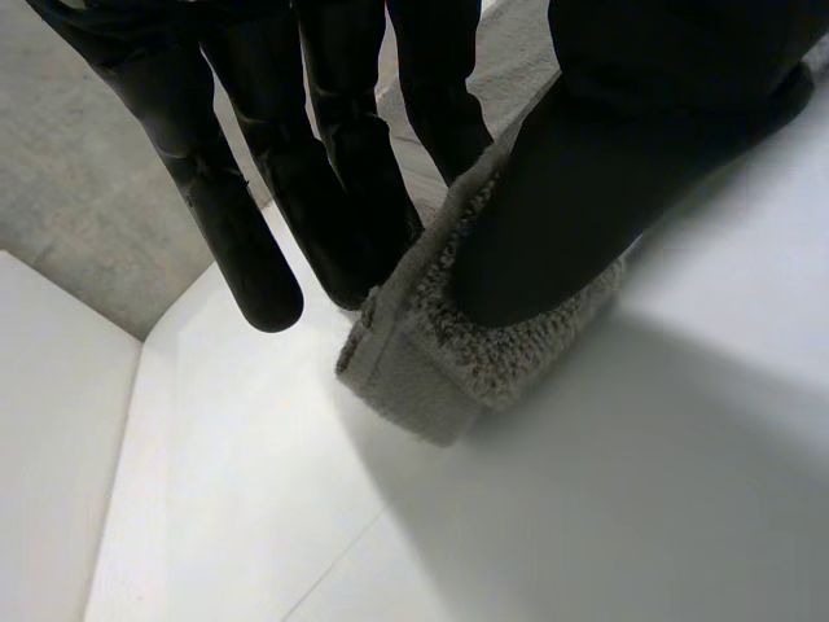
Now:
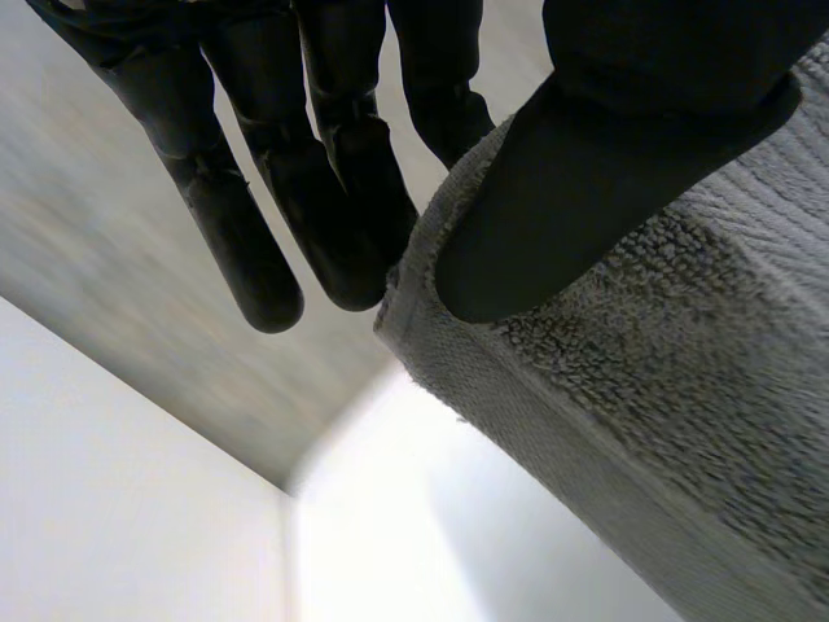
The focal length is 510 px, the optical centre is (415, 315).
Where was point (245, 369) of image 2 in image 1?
[94, 216]
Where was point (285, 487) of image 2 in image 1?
[146, 339]
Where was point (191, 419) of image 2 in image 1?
[36, 264]
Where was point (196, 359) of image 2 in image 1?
[37, 200]
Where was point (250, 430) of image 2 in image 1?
[104, 281]
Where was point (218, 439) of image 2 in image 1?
[69, 288]
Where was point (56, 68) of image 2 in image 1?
out of view
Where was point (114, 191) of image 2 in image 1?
out of view
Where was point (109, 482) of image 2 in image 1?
out of view
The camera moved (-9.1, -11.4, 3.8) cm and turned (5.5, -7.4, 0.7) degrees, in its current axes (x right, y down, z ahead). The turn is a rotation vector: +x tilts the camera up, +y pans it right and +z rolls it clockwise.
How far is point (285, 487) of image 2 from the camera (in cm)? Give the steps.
Same point in image 1: (146, 339)
Lens distortion: small
Corrected for the turn = (146, 339) rotated by (-5.5, 7.4, -0.7) degrees = (224, 388)
Shift in y = 388 − 487 = -99 px
Pixels from centre = 388 − 315 = 73 px
Depth = (focal length × move down − pixels from centre × move ahead) / shift = (510 × (-11.4) − 73 × 3.8) / (-99) = (-5814 − 277.4) / (-99) = -6091.4 / (-99) = 61.5 cm
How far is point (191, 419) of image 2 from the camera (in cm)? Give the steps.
Same point in image 1: (36, 264)
Lens distortion: small
Corrected for the turn = (36, 264) rotated by (-5.5, 7.4, -0.7) degrees = (131, 319)
Shift in y = 319 − 419 = -100 px
Pixels from centre = 319 − 315 = 4 px
Depth = (focal length × move down − pixels from centre × move ahead) / shift = (510 × (-11.4) − 4 × 3.8) / (-100) = (-5814 − 15.2) / (-100) = -5829.2 / (-100) = 58.3 cm
